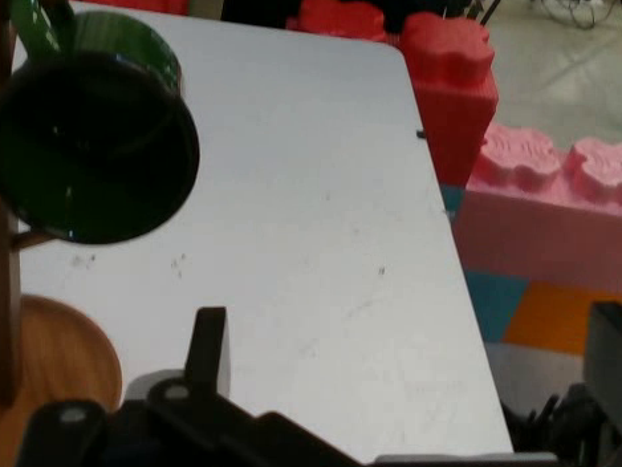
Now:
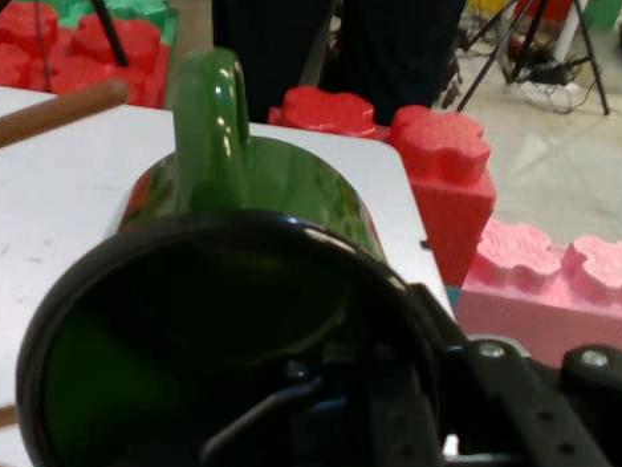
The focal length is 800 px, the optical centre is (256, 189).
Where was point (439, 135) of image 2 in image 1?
[445, 40]
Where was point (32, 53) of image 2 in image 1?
out of view
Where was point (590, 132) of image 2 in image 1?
[612, 46]
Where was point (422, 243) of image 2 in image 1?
[418, 133]
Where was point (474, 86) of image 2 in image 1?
[496, 1]
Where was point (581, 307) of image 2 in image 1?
[579, 205]
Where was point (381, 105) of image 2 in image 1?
[394, 13]
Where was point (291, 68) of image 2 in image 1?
out of view
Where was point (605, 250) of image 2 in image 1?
[604, 151]
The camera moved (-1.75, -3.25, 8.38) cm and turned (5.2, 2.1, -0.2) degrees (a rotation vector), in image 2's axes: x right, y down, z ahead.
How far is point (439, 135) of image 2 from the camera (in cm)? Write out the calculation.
Match in image 1: (445, 40)
Lens distortion: small
With the camera's turn undone = (445, 40) rotated by (-5.2, -2.1, 0.2) degrees = (413, 116)
Shift in x = 413 − 439 = -26 px
Pixels from centre = 413 − 256 = 157 px
Depth = (focal length × move right − pixels from centre × move ahead) ÷ shift = (800 × (-1.75) − 157 × 8.38) ÷ (-26) = (-1400 − 1315.66) ÷ (-26) = -2715.66 ÷ (-26) = 104.4 cm
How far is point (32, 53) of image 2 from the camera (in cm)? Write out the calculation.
Match in image 1: out of view, so can't triangulate
Depth by eye ≈ 110.5 cm
